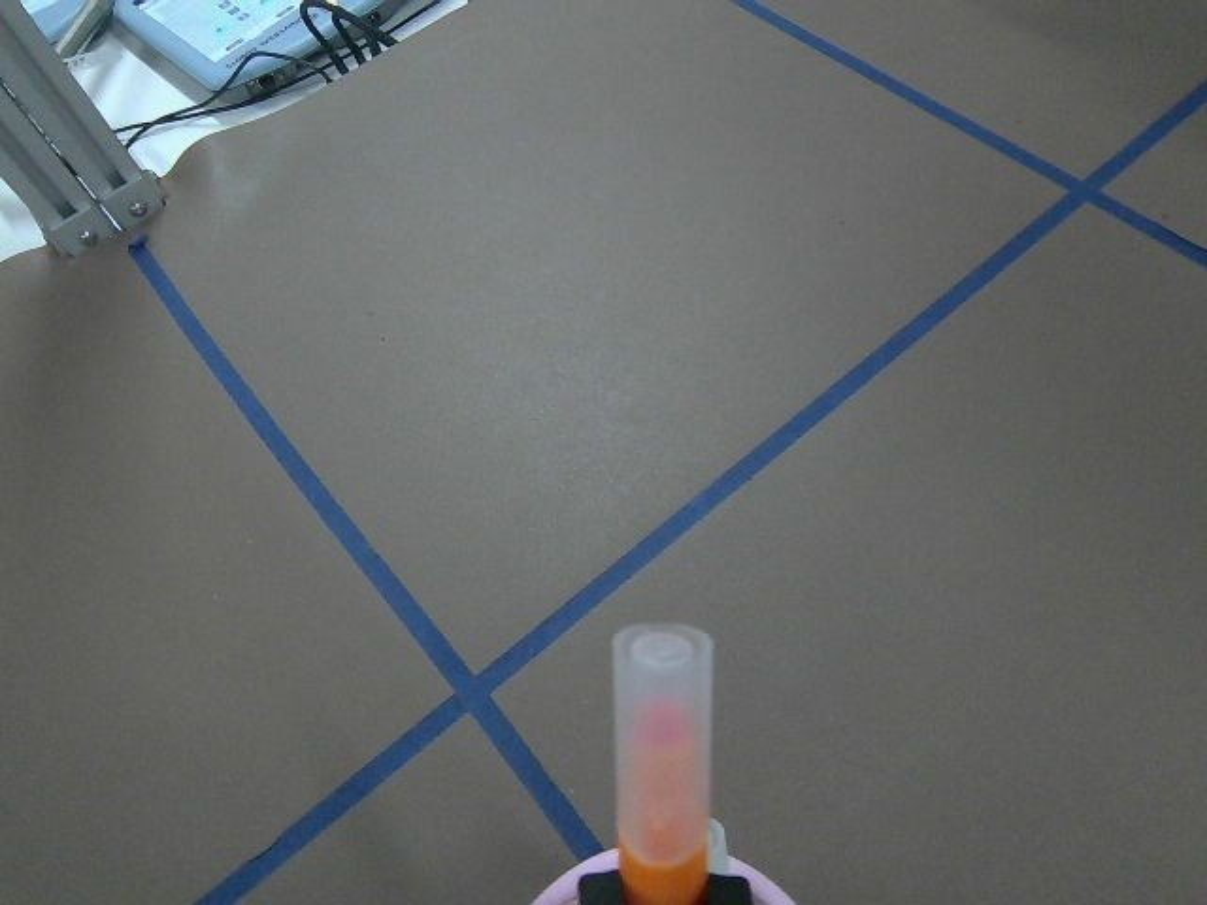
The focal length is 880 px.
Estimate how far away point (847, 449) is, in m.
0.394
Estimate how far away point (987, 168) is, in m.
0.469
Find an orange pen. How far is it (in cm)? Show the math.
Pixel: (661, 660)
Opposite edges: (617, 765), (710, 765)
Size in pixels = 710 - 617 = 93 px
True size ≈ 1.6 cm
Depth = focal length · true size / size in pixels = 880 · 1.6 / 93 = 15.1 cm
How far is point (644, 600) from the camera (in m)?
0.370
